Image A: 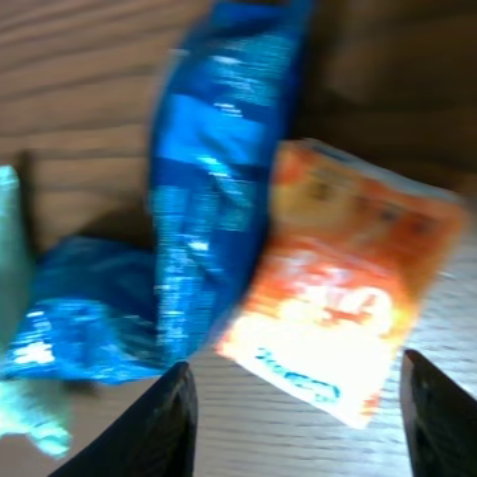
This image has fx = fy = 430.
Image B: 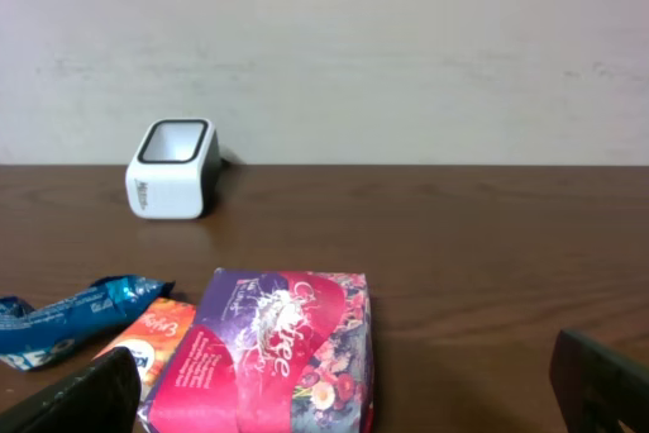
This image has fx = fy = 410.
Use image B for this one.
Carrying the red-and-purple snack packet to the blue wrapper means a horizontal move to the left in the frame.
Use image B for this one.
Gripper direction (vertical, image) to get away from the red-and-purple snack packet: up.
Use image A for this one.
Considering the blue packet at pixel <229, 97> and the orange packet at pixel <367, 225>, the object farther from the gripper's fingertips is the blue packet.
